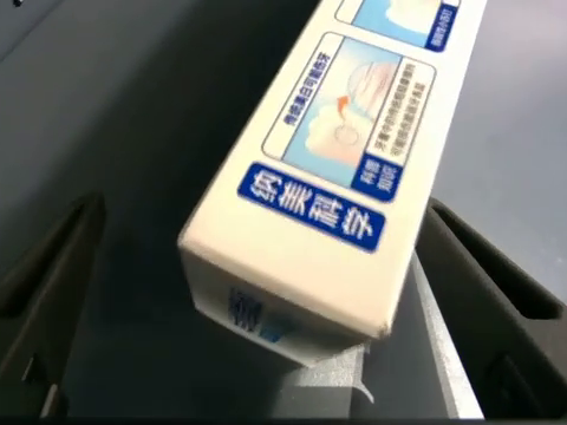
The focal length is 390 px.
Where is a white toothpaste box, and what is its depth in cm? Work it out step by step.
Location: (297, 240)
Endpoints: (240, 138), (428, 192)
Apparent span = √((428 − 240)² + (192 − 138)²) = 196 px
True span ≈ 4.0 cm
Distance from the camera = focal length × true span / apparent span = 390 × 4.0 / 196 = 8.0 cm
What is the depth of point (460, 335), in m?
0.10
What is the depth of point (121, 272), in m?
0.14
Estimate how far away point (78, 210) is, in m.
0.11
